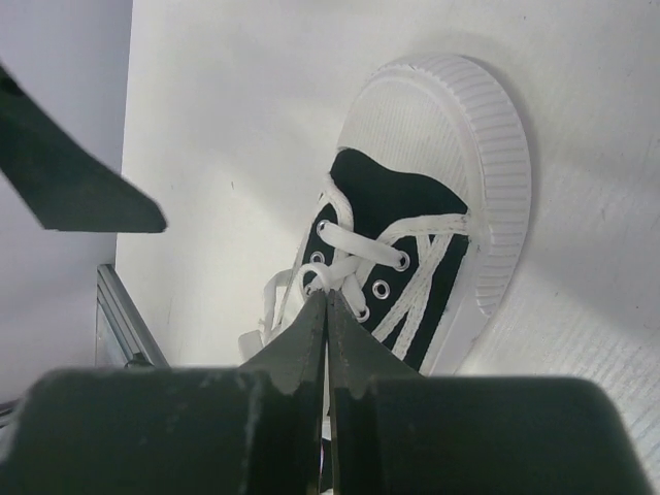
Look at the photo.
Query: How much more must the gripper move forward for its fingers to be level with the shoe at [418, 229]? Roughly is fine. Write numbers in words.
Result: Three centimetres.
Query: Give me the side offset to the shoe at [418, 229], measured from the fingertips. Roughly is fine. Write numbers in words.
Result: Right four centimetres.
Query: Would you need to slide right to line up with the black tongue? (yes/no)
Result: Yes.
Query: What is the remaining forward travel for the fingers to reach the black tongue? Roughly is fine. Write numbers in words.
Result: Five centimetres.
